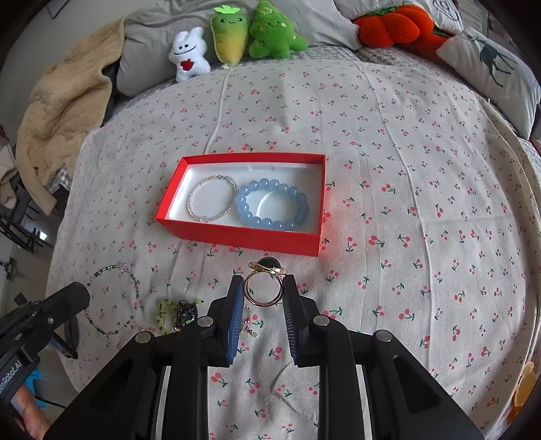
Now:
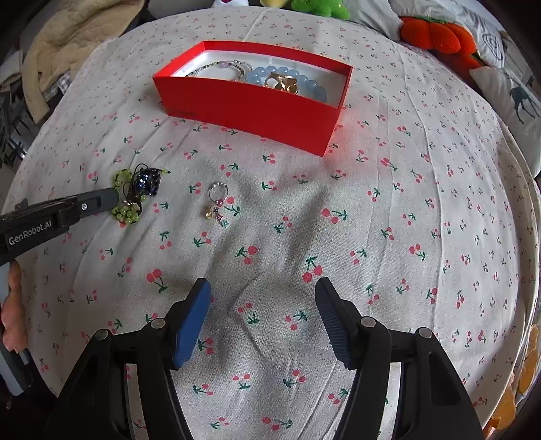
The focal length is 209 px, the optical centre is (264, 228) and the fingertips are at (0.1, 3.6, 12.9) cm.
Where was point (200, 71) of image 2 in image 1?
[193, 194]
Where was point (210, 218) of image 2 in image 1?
[244, 333]
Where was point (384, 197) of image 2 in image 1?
[373, 280]
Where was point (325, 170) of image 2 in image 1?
[321, 272]
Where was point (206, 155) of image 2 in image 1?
[225, 283]
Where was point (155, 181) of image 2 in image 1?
[195, 312]
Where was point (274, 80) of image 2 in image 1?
[259, 192]
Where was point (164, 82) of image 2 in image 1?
[168, 223]
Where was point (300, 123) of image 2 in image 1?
[291, 244]
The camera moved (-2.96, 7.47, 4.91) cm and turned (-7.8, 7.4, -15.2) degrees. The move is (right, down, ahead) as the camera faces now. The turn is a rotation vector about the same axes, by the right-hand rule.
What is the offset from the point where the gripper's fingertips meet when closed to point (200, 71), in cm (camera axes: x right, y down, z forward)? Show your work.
In image 1: (193, 194)
Lens distortion: too large to triangulate
Depth ≈ 17.1 cm
Right of the camera ≈ -7.1 cm
Down from the camera ≈ -17.1 cm
From the fingertips = (right, down, depth) - fingertips = (-7.1, -17.1, 17.1) - (0.1, 3.6, 12.9) = (-7.2, -20.7, 4.2) cm
Is that point where the fingertips would close? no
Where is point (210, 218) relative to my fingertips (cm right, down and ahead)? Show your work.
In image 1: (244, 333)
Lens distortion: too large to triangulate
Depth ≈ 14.9 cm
Right of the camera ≈ -4.0 cm
Down from the camera ≈ -0.7 cm
From the fingertips = (right, down, depth) - fingertips = (-4.0, -0.7, 14.9) - (0.1, 3.6, 12.9) = (-4.1, -4.3, 2.0) cm
Is that point where the fingertips would close? no
